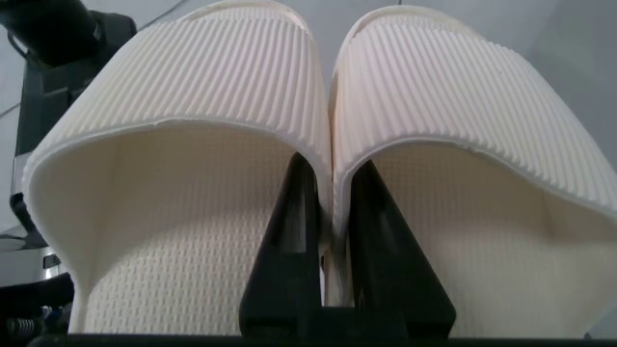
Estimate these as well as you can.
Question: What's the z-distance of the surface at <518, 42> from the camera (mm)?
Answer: 350mm

